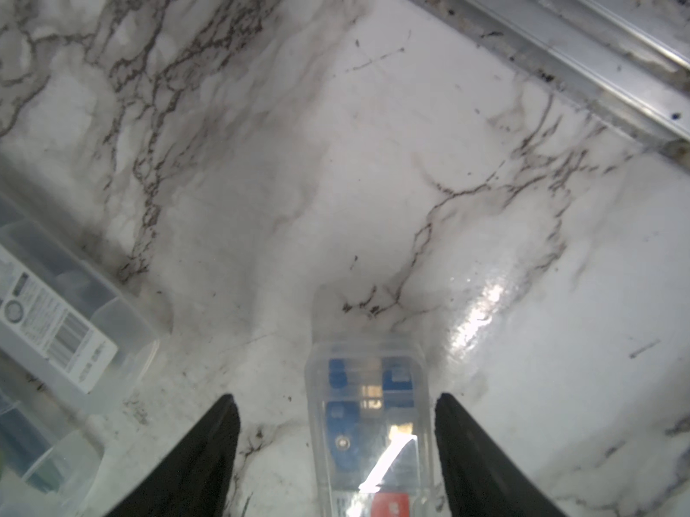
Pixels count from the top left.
Need depth of the point at column 10, row 112 from the camera.
(A) 6 centimeters
(B) 11 centimeters
Answer: B
Give me the depth of the point at column 595, row 381.
(A) 10 centimeters
(B) 4 centimeters
(C) 6 centimeters
Answer: A
The point at column 551, row 406 is how far from the camera?
(A) 23 centimeters
(B) 51 centimeters
(C) 5 centimeters
(D) 11 centimeters
Answer: D
How far is the point at column 189, row 380 from where the picture was taken?
(A) 19 centimeters
(B) 12 centimeters
Answer: B
The point at column 20, row 73: more than 7 centimeters from the lens or not?
(A) Yes
(B) No
Answer: A
Length of the straight line joining the point at column 595, row 381 and the point at column 20, row 73?
(A) 49 centimeters
(B) 24 centimeters
Answer: B
How far is the point at column 10, row 112 from the point at column 189, row 380?
(A) 7 centimeters
(B) 39 centimeters
(C) 22 centimeters
(D) 12 centimeters
Answer: D
